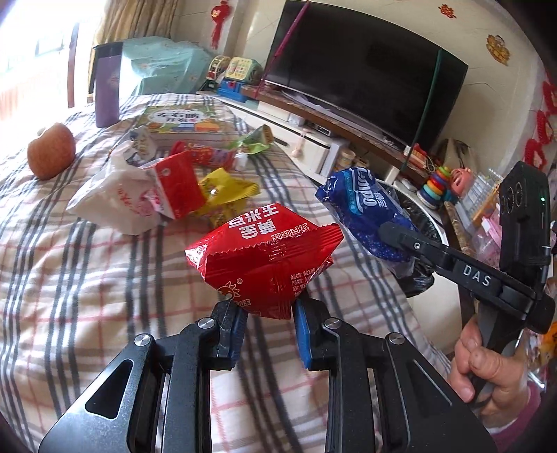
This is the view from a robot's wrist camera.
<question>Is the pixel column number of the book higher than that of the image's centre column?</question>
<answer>No.</answer>
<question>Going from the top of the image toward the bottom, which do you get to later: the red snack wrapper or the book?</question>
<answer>The red snack wrapper.</answer>
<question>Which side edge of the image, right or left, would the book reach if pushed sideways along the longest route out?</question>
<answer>Right.</answer>
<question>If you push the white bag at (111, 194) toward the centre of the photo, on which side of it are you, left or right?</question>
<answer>Left.</answer>
